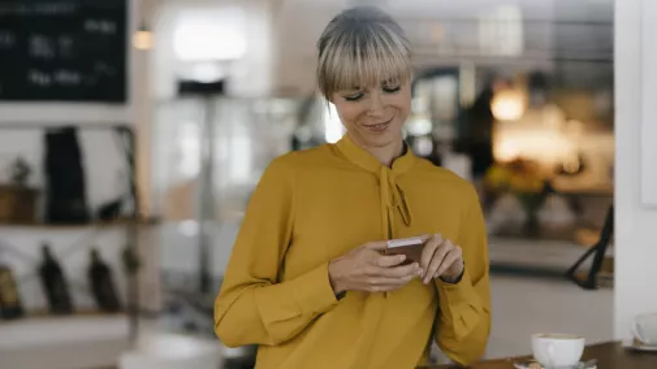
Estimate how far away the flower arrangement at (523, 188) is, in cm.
587.5
